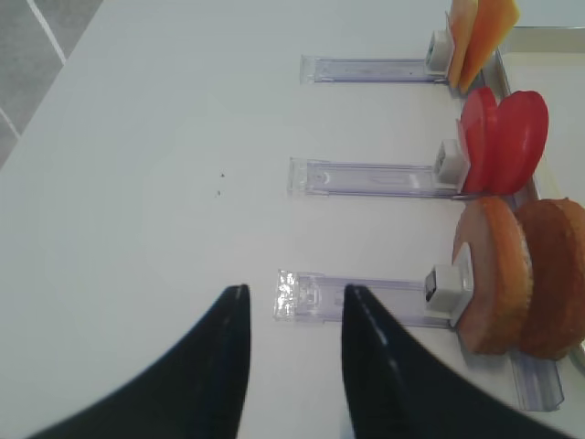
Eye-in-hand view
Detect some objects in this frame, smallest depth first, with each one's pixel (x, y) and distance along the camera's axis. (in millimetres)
1. brown toy bread slice: [495, 315], 240 mm
2. brown toy bread slice: [554, 230], 261 mm
3. red toy tomato slice: [521, 135], 322 mm
4. clear plastic rail: [306, 297], 335 mm
5. red toy tomato slice: [479, 113], 339 mm
6. orange toy cheese slice: [494, 19], 398 mm
7. clear plastic rail: [305, 176], 404 mm
8. orange toy cheese slice: [462, 14], 421 mm
9. white tray: [548, 61], 474 mm
10. clear plastic rail: [313, 69], 491 mm

